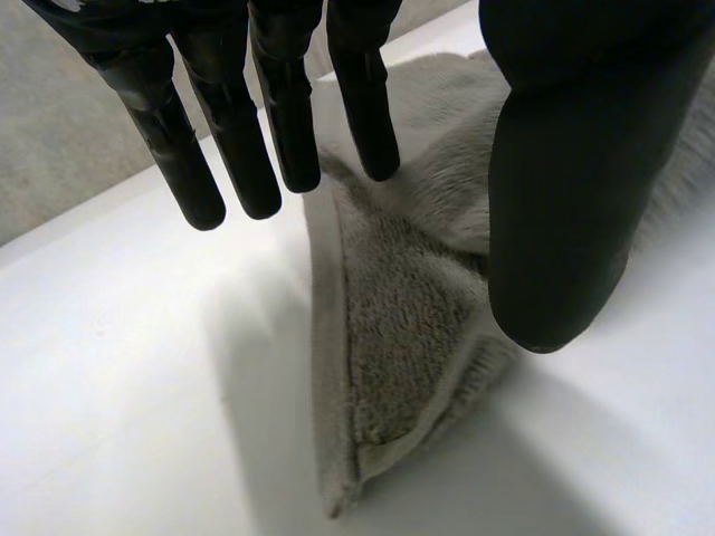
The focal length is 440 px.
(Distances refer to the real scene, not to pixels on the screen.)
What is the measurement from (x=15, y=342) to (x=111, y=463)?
0.17 meters

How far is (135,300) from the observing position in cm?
26.9

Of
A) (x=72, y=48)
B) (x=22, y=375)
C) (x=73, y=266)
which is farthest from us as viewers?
(x=72, y=48)

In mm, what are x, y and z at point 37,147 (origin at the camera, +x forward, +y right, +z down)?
(570, -422, -163)

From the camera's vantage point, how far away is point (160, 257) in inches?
12.05

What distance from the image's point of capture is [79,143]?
588mm

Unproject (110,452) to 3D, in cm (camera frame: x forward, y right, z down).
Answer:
(18.3, -10.5, 7.6)

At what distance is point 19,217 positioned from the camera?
0.59m

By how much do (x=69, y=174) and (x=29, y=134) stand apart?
63 millimetres

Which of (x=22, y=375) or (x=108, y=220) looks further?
(x=108, y=220)

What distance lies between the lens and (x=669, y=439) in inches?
5.10

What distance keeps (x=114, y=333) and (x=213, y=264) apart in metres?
0.07

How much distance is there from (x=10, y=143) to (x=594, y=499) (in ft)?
2.33

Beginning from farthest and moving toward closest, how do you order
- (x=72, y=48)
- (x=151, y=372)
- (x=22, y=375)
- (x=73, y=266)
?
(x=72, y=48) > (x=73, y=266) > (x=22, y=375) > (x=151, y=372)

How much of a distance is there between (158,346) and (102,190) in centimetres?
49.7

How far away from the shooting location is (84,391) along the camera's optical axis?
0.714 feet

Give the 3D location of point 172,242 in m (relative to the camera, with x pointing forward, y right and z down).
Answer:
(0.320, -0.136, -0.021)

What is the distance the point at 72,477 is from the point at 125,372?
0.05 m

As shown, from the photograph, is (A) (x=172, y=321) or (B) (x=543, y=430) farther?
(A) (x=172, y=321)

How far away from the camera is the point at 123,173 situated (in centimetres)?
62.2

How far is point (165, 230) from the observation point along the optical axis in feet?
1.14

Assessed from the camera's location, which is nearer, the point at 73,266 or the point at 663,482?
the point at 663,482

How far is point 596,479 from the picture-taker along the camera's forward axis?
128 mm
